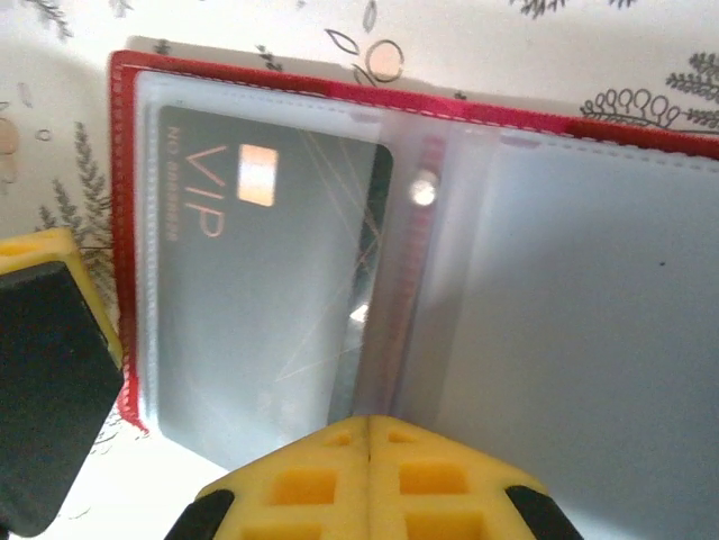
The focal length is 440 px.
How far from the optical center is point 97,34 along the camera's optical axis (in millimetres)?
109

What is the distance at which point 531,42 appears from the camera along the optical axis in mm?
71

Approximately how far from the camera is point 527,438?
0.086 m

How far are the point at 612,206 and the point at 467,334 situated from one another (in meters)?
0.034

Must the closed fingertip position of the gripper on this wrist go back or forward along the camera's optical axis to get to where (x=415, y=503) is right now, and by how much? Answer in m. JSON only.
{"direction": "back", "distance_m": 0.034}

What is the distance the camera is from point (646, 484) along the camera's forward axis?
79mm

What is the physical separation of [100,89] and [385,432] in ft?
0.362

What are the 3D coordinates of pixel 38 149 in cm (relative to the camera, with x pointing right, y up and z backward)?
(-9.6, 3.6, -12.8)

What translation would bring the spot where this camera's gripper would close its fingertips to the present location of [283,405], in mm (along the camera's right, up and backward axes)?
(-21, 2, -15)

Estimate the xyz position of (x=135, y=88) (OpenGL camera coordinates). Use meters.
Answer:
(-0.054, 0.043, -0.104)

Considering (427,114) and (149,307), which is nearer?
(427,114)

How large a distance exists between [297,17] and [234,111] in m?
0.023

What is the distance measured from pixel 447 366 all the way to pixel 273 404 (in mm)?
47

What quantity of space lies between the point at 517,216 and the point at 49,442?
0.106m

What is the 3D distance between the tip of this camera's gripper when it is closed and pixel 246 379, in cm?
3.7

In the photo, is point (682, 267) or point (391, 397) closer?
point (682, 267)

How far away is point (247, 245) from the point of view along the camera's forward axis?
10.1cm

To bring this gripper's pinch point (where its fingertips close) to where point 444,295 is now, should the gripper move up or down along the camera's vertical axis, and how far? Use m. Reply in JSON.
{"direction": "up", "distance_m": 0.031}

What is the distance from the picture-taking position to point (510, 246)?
7.8 cm

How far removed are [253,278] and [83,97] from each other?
0.070 meters

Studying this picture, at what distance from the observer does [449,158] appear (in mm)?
79

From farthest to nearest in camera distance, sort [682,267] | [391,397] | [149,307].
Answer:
[149,307] → [391,397] → [682,267]

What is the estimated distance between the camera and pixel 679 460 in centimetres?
7.6

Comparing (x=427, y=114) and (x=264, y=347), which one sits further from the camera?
(x=264, y=347)

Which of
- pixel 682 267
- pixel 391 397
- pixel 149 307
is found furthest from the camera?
pixel 149 307

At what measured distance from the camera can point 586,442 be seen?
81mm

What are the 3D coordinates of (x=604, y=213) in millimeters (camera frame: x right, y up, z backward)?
(39, 9, -71)
